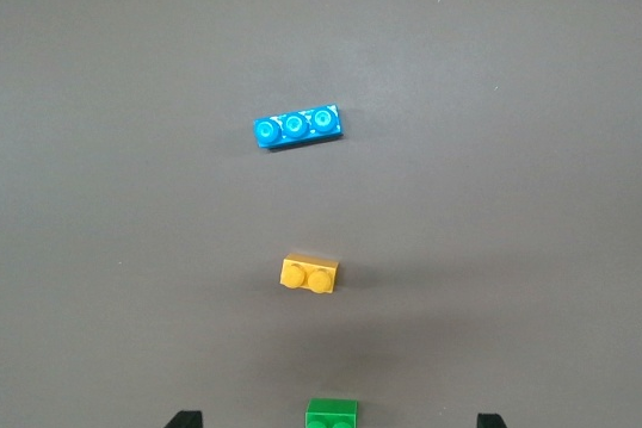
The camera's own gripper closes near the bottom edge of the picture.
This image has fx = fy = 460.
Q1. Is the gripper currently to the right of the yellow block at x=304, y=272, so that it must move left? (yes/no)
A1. yes

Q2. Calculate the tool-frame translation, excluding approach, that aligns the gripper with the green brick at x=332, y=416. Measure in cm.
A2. 3.9 centimeters left, then 18.6 centimeters down

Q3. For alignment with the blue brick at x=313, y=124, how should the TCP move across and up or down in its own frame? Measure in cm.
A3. 5.4 centimeters left, then 16.7 centimeters up

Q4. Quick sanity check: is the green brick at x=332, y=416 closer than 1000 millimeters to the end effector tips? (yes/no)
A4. yes

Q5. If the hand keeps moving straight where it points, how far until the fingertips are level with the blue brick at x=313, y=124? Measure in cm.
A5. 35.9 centimeters

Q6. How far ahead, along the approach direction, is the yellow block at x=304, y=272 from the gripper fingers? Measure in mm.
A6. 380 millimeters

